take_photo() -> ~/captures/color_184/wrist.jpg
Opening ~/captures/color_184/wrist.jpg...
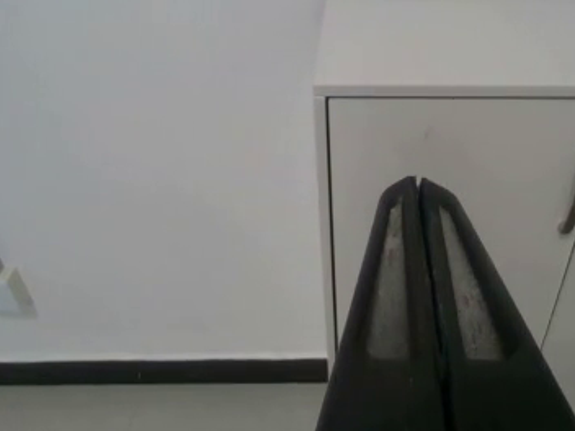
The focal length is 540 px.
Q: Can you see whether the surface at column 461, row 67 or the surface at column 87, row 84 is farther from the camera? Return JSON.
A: {"answer": "surface at column 87, row 84"}
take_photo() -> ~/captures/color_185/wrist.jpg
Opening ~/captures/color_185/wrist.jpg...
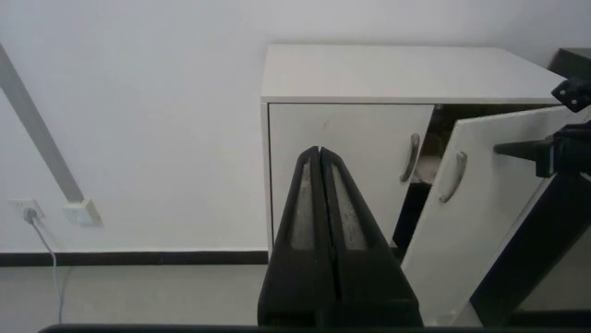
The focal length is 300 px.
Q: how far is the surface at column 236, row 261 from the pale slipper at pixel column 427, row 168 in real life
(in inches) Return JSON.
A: {"answer_in": 24.9}
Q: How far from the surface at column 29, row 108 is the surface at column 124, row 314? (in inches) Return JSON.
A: {"answer_in": 22.6}
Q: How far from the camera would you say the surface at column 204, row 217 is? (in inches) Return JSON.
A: {"answer_in": 33.0}
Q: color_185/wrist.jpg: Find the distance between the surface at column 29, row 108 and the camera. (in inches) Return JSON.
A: {"answer_in": 24.5}
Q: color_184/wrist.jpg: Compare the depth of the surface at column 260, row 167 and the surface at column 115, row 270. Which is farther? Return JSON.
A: {"answer": "surface at column 115, row 270"}
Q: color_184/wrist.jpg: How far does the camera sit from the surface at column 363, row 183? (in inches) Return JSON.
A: {"answer_in": 16.3}
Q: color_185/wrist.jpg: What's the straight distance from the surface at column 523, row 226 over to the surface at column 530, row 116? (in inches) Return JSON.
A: {"answer_in": 16.0}
